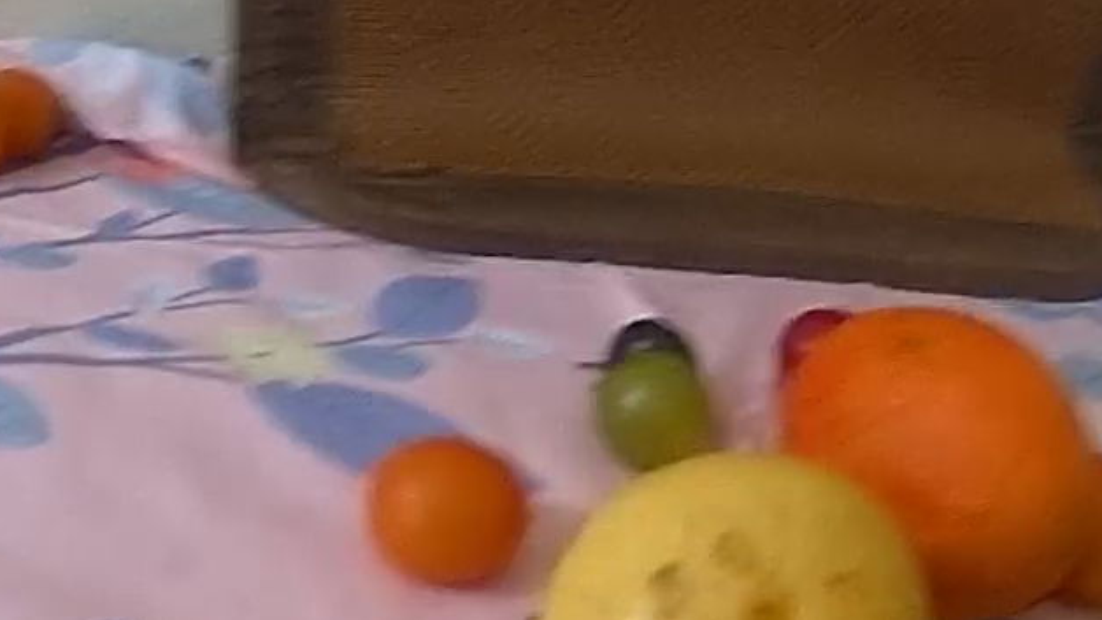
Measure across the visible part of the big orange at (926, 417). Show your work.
Physical span ≈ 7.2 cm
Edge pixels: (839, 322), (1069, 573)
Span in pixels = sqrt((1069 - 839)^2 + (573 - 322)^2) = 340 px
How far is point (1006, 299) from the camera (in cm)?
47.6
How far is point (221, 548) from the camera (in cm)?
24.7
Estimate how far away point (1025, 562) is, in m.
0.25
